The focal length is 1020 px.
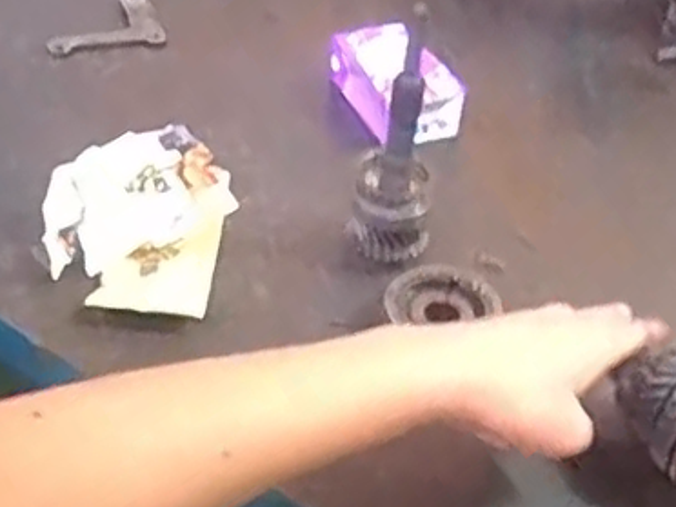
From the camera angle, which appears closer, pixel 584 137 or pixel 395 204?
pixel 395 204

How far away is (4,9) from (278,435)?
606mm

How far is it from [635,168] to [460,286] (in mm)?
238

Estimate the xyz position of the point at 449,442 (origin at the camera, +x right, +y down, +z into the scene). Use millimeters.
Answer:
(62, 106, 569)

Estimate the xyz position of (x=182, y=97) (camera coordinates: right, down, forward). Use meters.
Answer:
(-0.119, -0.120, 0.776)

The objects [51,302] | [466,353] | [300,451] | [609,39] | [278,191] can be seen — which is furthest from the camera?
[609,39]

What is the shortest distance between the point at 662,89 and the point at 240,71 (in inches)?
14.20

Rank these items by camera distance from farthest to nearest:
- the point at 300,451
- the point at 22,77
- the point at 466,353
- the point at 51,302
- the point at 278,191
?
1. the point at 22,77
2. the point at 278,191
3. the point at 51,302
4. the point at 466,353
5. the point at 300,451

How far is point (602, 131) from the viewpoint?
82.7cm

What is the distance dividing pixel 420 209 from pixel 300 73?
0.25 m

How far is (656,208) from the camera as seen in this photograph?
74.5 cm

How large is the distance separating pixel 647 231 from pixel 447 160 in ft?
0.50

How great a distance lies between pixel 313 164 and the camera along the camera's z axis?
0.74 m

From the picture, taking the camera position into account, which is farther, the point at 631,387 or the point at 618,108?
the point at 618,108

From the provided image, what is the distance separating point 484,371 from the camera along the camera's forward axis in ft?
1.50

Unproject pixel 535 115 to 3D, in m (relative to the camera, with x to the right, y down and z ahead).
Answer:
(0.161, -0.113, 0.824)

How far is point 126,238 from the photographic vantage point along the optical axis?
0.64 meters

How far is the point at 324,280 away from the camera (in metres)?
0.65

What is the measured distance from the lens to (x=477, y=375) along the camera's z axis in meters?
0.45

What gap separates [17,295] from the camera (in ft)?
2.00

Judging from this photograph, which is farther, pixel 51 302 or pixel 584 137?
pixel 584 137

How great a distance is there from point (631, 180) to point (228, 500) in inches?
18.95

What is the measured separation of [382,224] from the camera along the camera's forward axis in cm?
64.5
